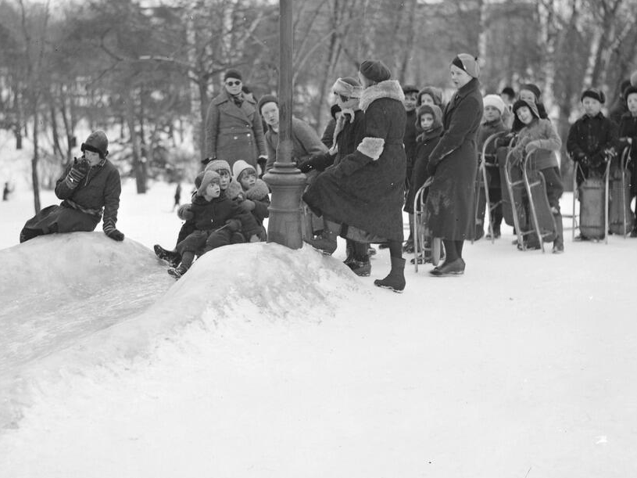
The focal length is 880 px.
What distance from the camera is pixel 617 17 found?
2368 centimetres

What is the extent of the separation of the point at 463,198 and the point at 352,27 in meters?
16.8

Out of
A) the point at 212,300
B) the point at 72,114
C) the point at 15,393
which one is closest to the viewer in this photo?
the point at 15,393

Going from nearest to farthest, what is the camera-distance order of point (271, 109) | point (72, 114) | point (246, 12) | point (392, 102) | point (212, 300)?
1. point (212, 300)
2. point (392, 102)
3. point (271, 109)
4. point (246, 12)
5. point (72, 114)

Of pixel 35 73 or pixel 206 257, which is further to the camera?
pixel 35 73

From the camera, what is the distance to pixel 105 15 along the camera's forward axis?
2292cm

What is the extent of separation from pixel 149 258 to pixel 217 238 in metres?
0.93

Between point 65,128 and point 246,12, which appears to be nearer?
point 246,12

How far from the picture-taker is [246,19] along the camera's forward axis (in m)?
21.7

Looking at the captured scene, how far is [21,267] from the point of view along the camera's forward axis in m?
7.01

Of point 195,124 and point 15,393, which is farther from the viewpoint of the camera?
point 195,124

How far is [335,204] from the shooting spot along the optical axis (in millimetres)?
6921

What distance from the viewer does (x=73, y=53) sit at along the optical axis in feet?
82.1

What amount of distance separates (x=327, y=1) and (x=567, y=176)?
7.88 m

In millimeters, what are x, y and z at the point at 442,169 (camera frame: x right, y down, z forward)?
(1093, -612, 7808)

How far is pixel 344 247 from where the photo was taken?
9.58 m

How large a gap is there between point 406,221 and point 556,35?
17437mm

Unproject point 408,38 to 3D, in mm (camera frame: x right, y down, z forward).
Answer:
(2376, -5299, 23563)

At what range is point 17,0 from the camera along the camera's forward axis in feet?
69.7

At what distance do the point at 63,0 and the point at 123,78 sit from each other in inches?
99.6

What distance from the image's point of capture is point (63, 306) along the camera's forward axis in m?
6.81

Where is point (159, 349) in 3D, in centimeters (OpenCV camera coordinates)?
(-92, 64, 505)

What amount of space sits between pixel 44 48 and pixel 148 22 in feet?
9.95
